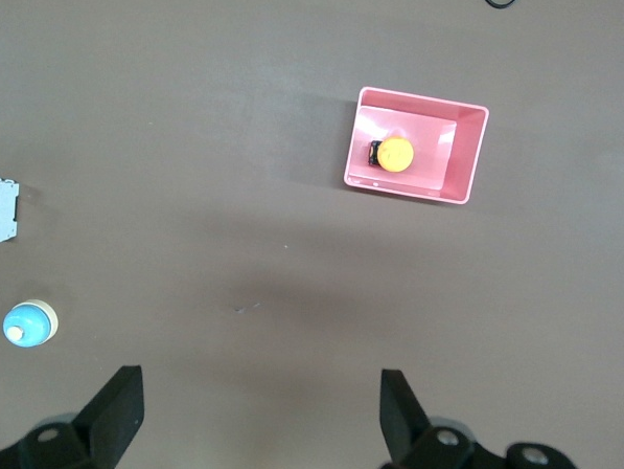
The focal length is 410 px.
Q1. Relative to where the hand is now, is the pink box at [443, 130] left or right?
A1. Right for the pink box.

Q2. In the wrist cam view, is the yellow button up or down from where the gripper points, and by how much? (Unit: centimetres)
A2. About 11.5 cm up.

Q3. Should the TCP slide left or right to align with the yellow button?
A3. Should be right.

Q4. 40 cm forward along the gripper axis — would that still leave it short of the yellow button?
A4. No

